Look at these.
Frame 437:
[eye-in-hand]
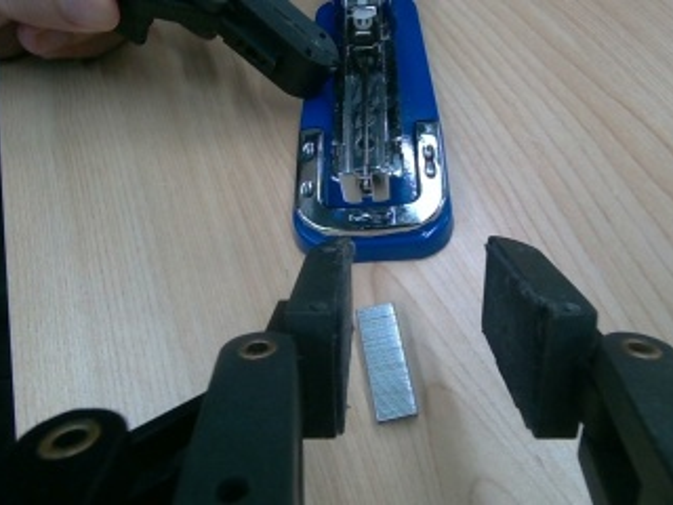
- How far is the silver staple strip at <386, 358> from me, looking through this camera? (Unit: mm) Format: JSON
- {"answer_mm": 142}
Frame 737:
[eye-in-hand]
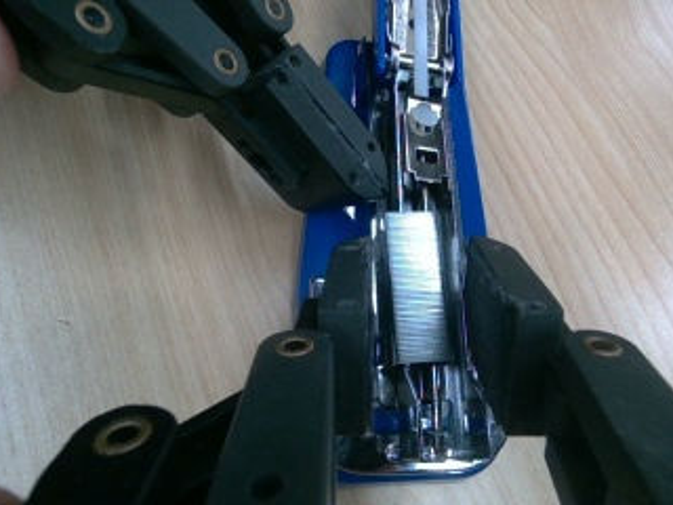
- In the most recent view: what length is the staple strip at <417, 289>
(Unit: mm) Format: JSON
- {"answer_mm": 30}
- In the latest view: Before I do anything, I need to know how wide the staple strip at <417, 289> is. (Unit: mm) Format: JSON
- {"answer_mm": 10}
